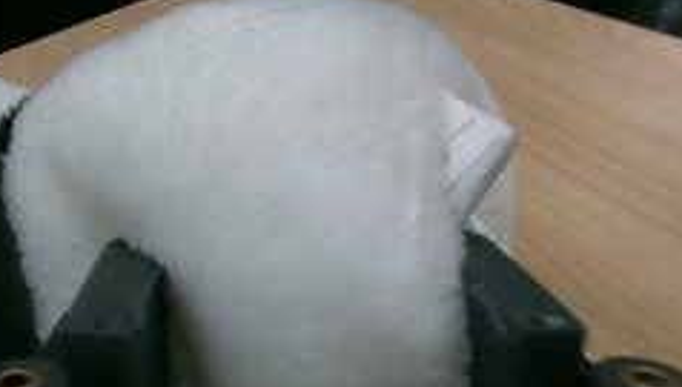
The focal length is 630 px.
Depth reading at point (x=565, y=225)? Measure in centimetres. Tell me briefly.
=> Around 27.4 centimetres.
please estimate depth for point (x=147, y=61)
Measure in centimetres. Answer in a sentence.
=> I'd estimate 8.9 centimetres.
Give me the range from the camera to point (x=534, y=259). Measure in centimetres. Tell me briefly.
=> Depth: 25.9 centimetres.
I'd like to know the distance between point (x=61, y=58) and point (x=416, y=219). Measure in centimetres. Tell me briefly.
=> Looks like 46.0 centimetres.
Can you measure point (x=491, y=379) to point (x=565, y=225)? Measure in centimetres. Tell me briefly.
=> roughly 21.2 centimetres
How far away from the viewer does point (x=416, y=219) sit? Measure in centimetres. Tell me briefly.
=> Approximately 8.1 centimetres.
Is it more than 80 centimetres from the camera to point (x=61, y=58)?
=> nope
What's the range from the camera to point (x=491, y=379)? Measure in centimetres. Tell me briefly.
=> Maybe 7.5 centimetres.
